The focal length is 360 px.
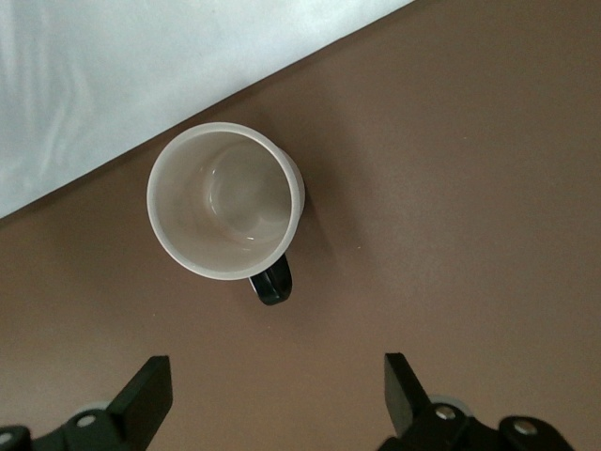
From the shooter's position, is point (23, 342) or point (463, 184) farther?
point (23, 342)

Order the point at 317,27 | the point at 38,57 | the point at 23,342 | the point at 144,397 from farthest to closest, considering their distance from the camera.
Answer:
the point at 23,342
the point at 38,57
the point at 317,27
the point at 144,397

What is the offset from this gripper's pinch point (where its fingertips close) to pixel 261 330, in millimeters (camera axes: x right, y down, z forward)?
(-25, 31, 156)

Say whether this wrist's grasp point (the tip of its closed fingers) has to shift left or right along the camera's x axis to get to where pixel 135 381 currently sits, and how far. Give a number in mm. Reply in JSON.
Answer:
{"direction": "left", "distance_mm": 48}

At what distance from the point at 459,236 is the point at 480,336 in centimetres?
8.8

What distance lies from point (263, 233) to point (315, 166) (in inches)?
2.74

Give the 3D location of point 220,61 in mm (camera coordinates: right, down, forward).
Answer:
(-66, -132, 288)

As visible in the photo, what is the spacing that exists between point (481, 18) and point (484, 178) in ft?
0.39

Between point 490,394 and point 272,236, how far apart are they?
23.0 cm

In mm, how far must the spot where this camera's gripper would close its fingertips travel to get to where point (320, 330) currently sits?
156

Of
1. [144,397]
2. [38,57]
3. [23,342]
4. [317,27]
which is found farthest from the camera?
[23,342]

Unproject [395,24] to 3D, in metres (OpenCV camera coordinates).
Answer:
(0.070, -0.153, 0.273)

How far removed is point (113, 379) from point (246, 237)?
0.19 m

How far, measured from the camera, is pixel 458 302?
0.983 ft

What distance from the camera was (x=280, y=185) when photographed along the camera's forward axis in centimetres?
29.9

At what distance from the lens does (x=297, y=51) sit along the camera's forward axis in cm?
28.1

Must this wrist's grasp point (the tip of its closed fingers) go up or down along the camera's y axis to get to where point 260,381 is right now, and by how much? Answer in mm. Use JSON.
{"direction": "down", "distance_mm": 79}

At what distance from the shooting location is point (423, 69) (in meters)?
0.28

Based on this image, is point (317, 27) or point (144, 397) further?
point (317, 27)

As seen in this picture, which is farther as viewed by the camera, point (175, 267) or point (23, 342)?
point (23, 342)

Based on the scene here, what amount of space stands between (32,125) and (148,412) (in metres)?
0.29

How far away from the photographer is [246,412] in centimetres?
33.3

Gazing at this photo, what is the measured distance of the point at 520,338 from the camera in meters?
0.30

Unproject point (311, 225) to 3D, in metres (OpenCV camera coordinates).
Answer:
(0.007, -0.001, 0.302)

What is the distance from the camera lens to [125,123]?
0.989ft

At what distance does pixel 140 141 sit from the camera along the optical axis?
303 mm

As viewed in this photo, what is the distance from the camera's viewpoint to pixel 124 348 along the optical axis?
0.33 m
